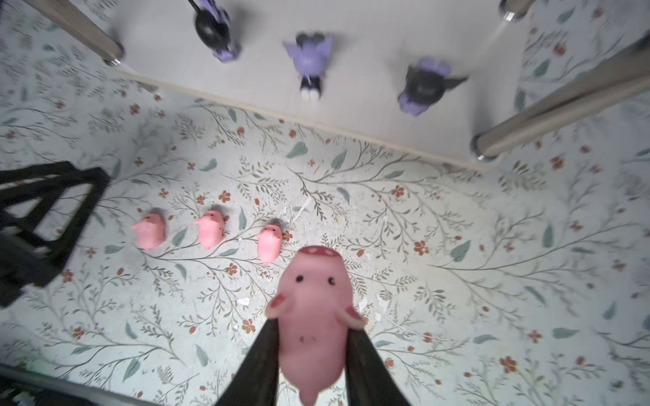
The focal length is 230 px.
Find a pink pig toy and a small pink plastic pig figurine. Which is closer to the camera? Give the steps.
Pink pig toy: pixel (150, 227), depth ≈ 30.5 cm
Small pink plastic pig figurine: pixel (312, 309), depth ≈ 7.9 cm
Depths: 7.9 < 30.5
Closer to the camera: small pink plastic pig figurine
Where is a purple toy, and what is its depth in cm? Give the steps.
Position in the image: (427, 81)
Edges: (413, 66), (438, 100)
Span in pixels = √((438 - 413)² + (100 - 66)²) = 42 px
True span ≈ 3.8 cm
Distance = focal length × true span / span in pixels = 230 × 3.8 / 42 = 20.8 cm
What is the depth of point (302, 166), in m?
0.325
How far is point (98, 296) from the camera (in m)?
0.326
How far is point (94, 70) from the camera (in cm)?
36.6
